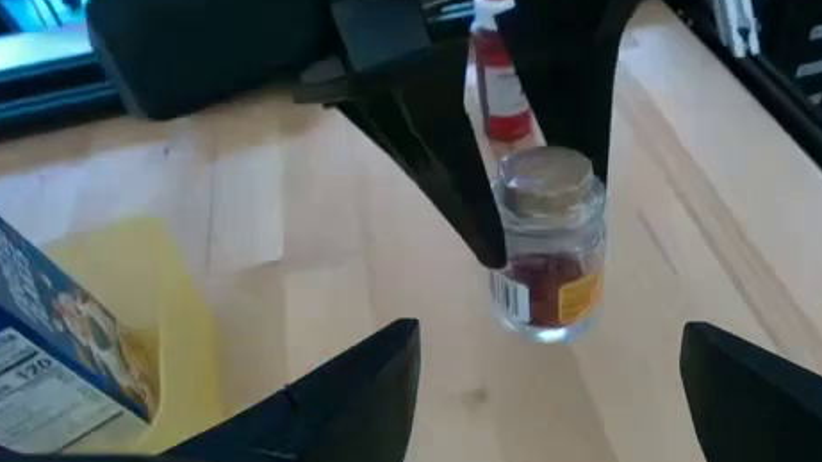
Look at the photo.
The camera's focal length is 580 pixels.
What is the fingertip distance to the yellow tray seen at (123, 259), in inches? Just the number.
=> 10.0
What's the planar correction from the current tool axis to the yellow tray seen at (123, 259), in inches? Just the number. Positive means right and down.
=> -7.5, 1.8
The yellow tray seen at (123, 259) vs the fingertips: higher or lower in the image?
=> higher
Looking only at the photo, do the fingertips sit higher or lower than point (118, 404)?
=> higher
